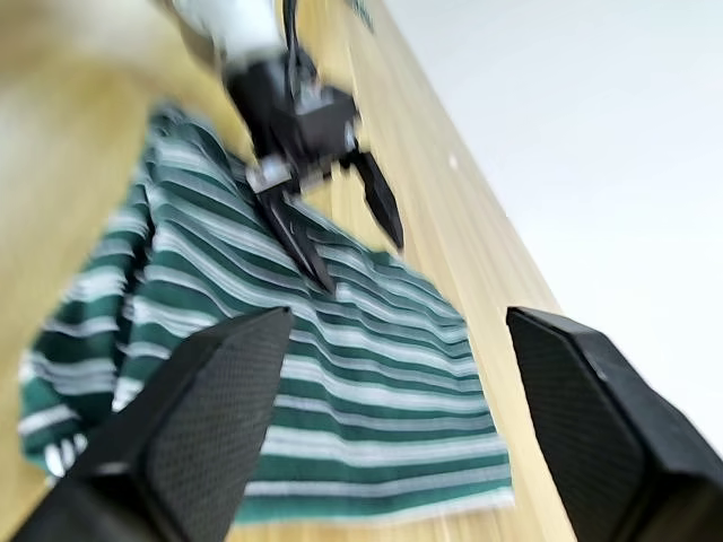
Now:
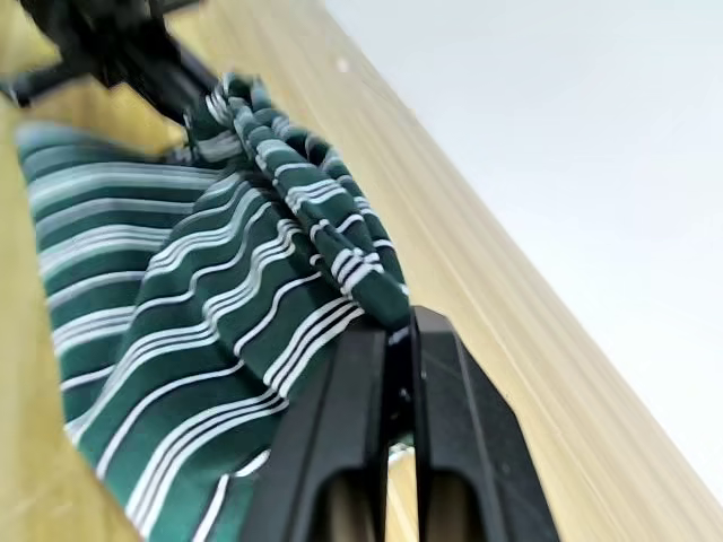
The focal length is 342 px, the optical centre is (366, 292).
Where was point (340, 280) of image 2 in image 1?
moved
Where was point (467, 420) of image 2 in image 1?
on the gripper
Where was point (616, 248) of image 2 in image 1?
out of view
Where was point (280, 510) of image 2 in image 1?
on the gripper
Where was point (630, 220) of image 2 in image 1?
out of view
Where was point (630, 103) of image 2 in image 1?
out of view
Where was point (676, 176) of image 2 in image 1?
out of view
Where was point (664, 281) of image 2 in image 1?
out of view
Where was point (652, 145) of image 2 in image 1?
out of view
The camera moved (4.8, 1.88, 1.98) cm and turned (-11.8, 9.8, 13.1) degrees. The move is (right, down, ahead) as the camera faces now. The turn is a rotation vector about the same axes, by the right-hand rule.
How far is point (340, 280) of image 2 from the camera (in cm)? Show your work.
Same point in image 1: it moved, so can't triangulate
Depth by eye: about 8.8 cm
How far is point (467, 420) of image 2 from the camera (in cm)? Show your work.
Same point in image 1: it moves with the camera, so can't triangulate
Depth by eye: about 6.0 cm
